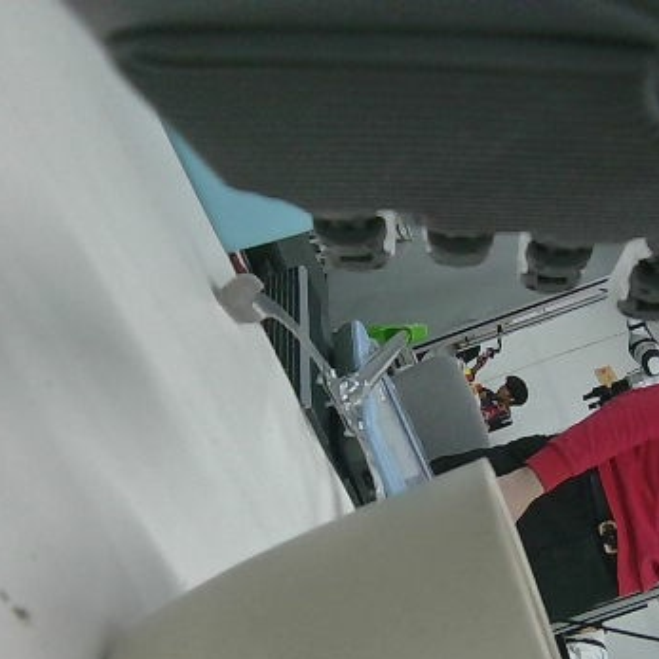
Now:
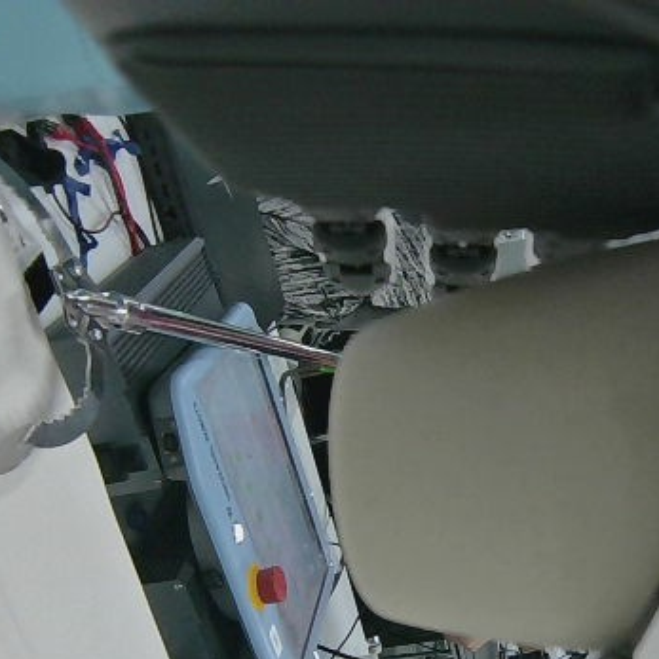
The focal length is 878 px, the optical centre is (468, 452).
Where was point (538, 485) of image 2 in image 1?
out of view
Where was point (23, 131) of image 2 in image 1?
hidden
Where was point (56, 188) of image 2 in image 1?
hidden
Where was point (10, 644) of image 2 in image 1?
out of view
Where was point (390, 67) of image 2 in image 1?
on the gripper
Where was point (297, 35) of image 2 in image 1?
on the gripper
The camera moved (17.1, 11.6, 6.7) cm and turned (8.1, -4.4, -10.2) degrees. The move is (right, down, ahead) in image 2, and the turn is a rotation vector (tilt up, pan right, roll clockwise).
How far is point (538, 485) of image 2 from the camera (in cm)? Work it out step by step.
Match in image 1: out of view, so can't triangulate
Depth by eye: about 10.5 cm
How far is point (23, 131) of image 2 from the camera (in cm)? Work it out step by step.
Match in image 1: hidden, so can't triangulate
Depth by eye: about 62.7 cm
